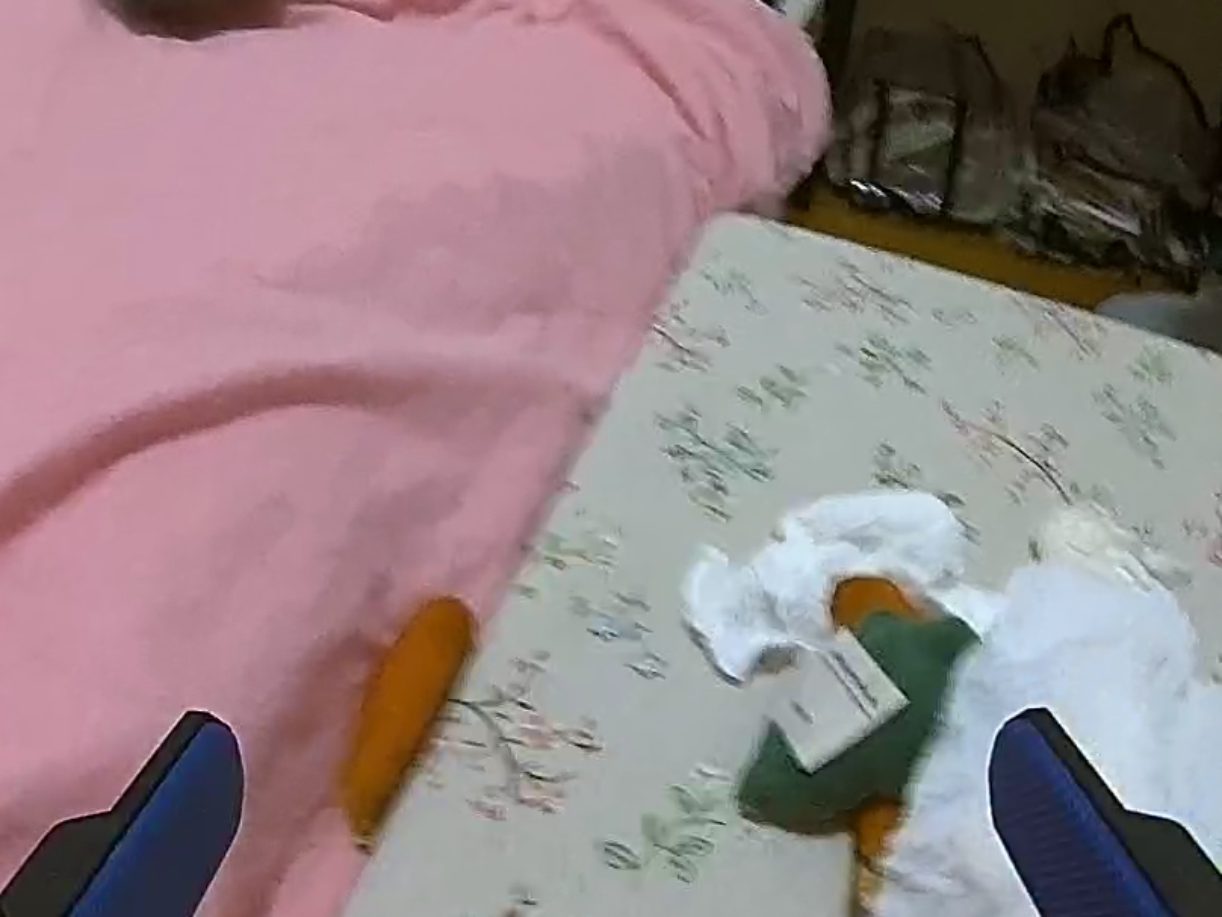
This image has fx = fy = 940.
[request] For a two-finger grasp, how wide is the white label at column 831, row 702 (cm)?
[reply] around 3.1 cm
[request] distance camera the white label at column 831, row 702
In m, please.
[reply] around 0.234 m
